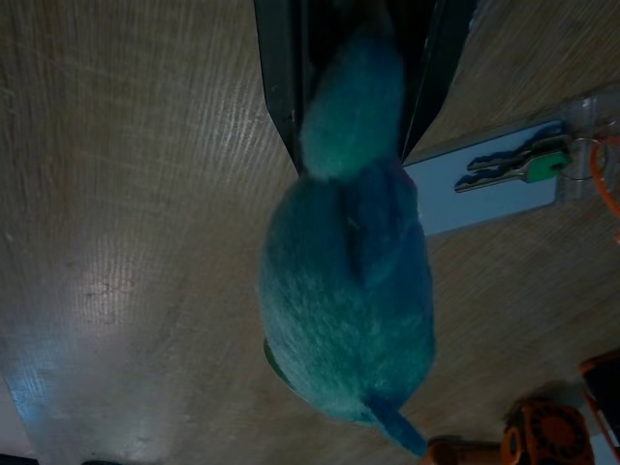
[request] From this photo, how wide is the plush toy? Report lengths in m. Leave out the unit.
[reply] 0.033
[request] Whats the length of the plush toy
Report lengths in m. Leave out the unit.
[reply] 0.076
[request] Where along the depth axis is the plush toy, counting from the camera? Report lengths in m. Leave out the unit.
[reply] 0.070
